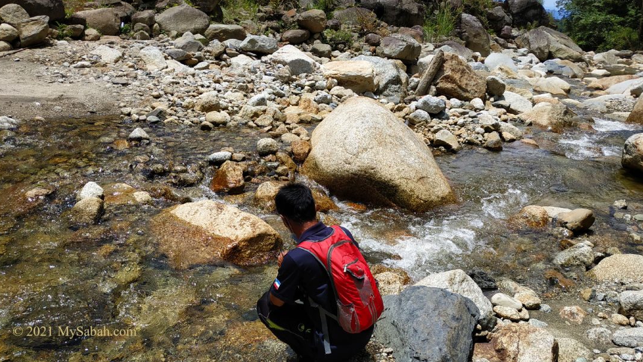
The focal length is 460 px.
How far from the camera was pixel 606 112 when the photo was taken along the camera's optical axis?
12.6 meters

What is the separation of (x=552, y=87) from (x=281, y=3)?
399 inches

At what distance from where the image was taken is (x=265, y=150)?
7.44 metres

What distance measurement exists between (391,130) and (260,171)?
205 cm

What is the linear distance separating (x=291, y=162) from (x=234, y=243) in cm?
269

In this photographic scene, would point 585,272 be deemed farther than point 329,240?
Yes

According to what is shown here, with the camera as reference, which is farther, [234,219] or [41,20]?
[41,20]

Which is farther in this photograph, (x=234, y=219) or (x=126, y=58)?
(x=126, y=58)

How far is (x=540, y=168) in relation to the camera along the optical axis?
8304 millimetres

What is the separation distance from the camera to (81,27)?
1206 centimetres

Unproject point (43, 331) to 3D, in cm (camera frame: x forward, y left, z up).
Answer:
(358, 212, -115)

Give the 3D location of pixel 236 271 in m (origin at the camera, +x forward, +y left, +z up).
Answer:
(4.60, 0.84, -0.90)

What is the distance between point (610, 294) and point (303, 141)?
4853 millimetres

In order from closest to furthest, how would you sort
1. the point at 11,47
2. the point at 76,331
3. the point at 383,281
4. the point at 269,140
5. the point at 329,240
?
the point at 329,240
the point at 76,331
the point at 383,281
the point at 269,140
the point at 11,47

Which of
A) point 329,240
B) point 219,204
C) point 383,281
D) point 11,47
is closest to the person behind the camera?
point 329,240

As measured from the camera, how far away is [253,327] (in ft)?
12.2

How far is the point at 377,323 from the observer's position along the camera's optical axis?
358 centimetres

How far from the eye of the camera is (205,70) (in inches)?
437

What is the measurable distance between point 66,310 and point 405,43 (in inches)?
474

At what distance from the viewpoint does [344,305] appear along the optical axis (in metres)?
2.79

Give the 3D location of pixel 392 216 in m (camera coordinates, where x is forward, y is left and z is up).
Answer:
(6.18, -0.97, -0.48)

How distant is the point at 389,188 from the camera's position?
248 inches

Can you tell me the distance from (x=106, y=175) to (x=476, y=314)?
510cm
